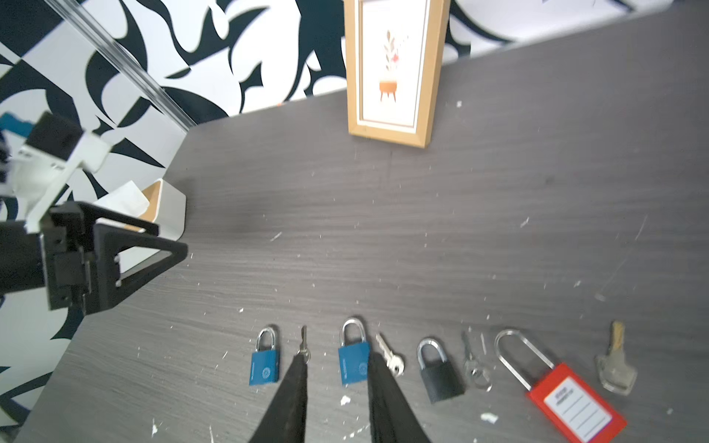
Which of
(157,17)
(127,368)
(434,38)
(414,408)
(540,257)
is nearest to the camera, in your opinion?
(414,408)

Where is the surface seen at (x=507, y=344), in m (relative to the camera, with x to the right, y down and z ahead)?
(0.162, 0.109, 0.238)

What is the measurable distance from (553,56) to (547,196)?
0.775 feet

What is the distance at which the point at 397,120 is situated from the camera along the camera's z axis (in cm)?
38.5

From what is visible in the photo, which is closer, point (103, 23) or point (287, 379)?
point (287, 379)

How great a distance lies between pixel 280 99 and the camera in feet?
2.119

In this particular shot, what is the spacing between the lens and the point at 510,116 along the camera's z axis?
351 millimetres

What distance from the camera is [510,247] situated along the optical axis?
0.904ft

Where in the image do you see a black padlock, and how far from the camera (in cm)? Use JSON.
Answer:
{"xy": [439, 370], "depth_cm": 24.0}

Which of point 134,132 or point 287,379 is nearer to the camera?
point 287,379

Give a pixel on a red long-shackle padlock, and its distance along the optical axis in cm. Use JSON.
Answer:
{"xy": [568, 402], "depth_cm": 19.3}

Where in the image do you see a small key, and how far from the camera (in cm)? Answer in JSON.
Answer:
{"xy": [303, 343], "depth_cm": 31.3}

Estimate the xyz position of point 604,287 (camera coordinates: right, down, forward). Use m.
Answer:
(0.248, 0.055, 0.231)

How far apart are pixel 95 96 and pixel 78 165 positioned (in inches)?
22.41

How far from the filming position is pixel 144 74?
661mm

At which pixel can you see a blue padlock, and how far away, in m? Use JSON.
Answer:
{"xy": [264, 360], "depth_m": 0.308}

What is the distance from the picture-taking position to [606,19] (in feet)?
1.247

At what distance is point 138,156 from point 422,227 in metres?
0.754

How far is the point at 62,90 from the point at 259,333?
0.674 metres

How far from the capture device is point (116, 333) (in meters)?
0.452

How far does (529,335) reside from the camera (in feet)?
0.773
